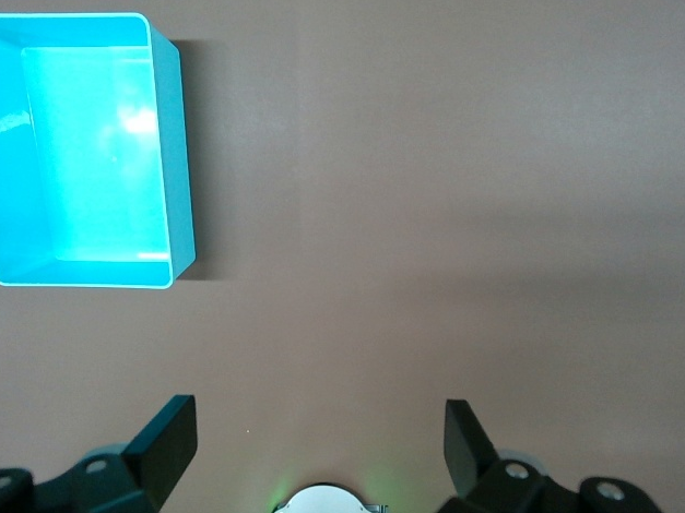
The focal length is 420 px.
<question>Could you estimate how far the spot at [521, 408] is from the camera?</question>
<answer>about 666 millimetres</answer>
<question>Which of the spot at [219, 490] and the spot at [518, 303] is the camera farther from?</question>
<answer>the spot at [219, 490]</answer>
<question>The spot at [160, 252]: less than 1000 millimetres from camera? Yes or no?</question>
<answer>yes</answer>
<question>Give the 3D distance separating the spot at [219, 490] and the spot at [160, 252].</question>
<answer>about 429 millimetres</answer>
<question>Is the camera more than 300 millimetres away from the spot at [247, 352]? Yes or no?</question>
<answer>yes</answer>
<question>what is distance of the spot at [99, 315] to the camera</question>
<answer>about 666 millimetres</answer>
<question>Please report the distance between the lens and the spot at [629, 226].</question>
<answer>about 595 millimetres</answer>
